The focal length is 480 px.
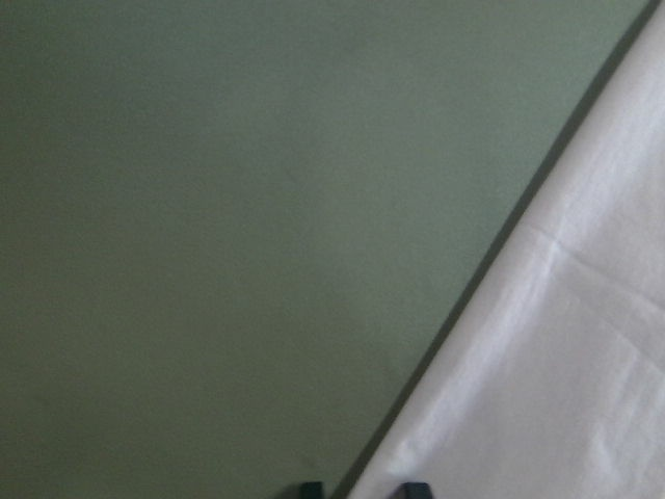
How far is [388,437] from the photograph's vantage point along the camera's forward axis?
0.492ft

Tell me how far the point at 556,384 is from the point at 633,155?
0.082 metres

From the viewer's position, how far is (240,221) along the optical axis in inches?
6.22

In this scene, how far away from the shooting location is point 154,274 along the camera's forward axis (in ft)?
0.508

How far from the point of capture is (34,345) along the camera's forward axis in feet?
0.493

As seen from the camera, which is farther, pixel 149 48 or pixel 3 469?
pixel 149 48

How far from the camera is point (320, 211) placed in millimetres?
159

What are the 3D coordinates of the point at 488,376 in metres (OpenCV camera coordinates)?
(0.049, 0.039, 0.152)

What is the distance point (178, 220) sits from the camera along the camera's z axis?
0.516 feet

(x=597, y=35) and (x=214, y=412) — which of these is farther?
(x=597, y=35)

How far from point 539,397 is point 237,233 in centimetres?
10.9

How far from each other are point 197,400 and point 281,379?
0.026 metres

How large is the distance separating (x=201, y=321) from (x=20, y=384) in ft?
0.191

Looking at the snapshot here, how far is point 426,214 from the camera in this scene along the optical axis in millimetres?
160

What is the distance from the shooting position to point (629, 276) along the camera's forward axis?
6.22 inches

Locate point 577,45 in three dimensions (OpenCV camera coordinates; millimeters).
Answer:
(86, -73, 170)

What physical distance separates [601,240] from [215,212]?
127 mm

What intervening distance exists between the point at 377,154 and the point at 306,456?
9.9 centimetres

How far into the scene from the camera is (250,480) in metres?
0.147

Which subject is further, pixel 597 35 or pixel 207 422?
pixel 597 35

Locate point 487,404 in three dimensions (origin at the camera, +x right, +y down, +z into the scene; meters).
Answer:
(0.048, 0.048, 0.151)
